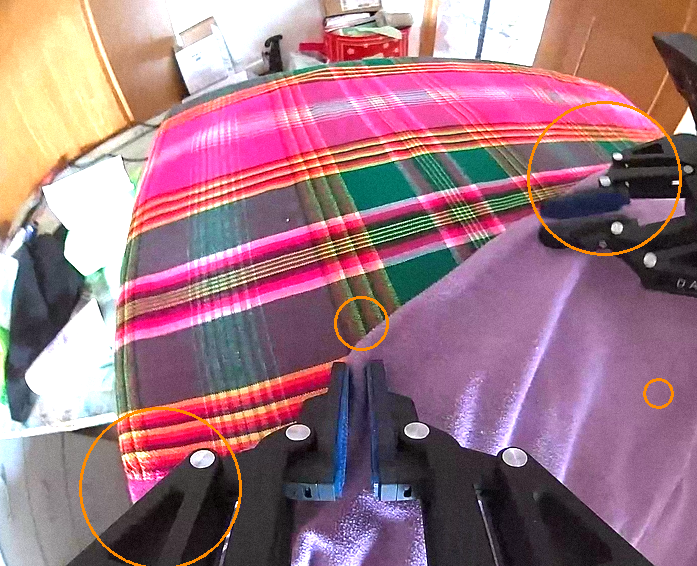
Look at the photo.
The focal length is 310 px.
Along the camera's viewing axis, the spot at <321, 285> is 155 mm out.
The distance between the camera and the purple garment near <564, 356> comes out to 118 mm.
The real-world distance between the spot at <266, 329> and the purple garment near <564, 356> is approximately 143 mm.
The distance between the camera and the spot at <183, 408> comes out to 124 mm.
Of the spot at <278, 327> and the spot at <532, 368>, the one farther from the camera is the spot at <278, 327>.
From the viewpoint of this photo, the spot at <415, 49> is 1022 mm away.
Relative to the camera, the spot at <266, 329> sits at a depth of 144 mm.
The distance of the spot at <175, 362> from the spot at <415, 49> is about 1402 mm.
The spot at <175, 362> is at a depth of 136 mm.
